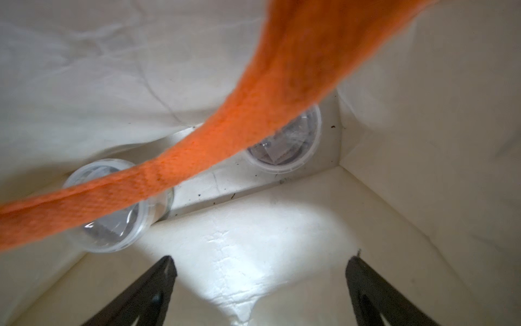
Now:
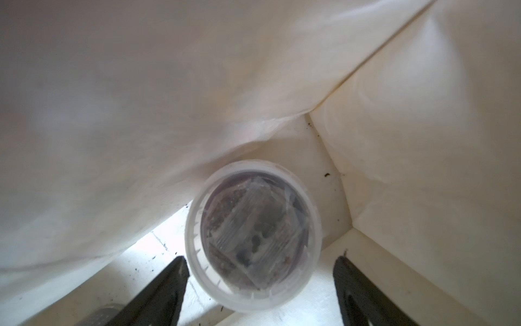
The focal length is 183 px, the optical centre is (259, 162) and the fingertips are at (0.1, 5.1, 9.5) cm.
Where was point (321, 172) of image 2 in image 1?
[330, 124]
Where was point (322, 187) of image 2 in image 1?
[327, 134]
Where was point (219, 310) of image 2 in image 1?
[230, 197]
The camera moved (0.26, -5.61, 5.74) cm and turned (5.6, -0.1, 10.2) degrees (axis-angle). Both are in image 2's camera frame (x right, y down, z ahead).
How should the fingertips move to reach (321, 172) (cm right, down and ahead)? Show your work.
In image 1: (330, 124)
Lens distortion: small, but non-square pixels can throw off triangulation
Depth ~ 15.8 cm
Right of the camera = (x - centre x) * depth / focal length = (321 - 259) * 15.8 / 183 = 5.4 cm
Down from the camera = (y - centre y) * depth / focal length = (172 - 162) * 15.8 / 183 = 0.9 cm
Offset = (right, down, depth) - fingertips = (5.4, 0.9, 15.8) - (0.1, 5.1, 9.5) = (5.3, -4.2, 6.3) cm
Between the fingers? no
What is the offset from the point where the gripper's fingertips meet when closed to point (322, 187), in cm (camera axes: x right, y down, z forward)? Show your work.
In image 1: (327, 134)
Lens distortion: small, but non-square pixels can throw off triangulation
Depth ~ 15.5 cm
Right of the camera = (x - centre x) * depth / focal length = (322 - 259) * 15.5 / 183 = 5.3 cm
Down from the camera = (y - centre y) * depth / focal length = (187 - 162) * 15.5 / 183 = 2.1 cm
Offset = (right, down, depth) - fingertips = (5.3, 2.1, 15.5) - (0.1, 5.1, 9.5) = (5.2, -3.0, 6.0) cm
Between the fingers? no
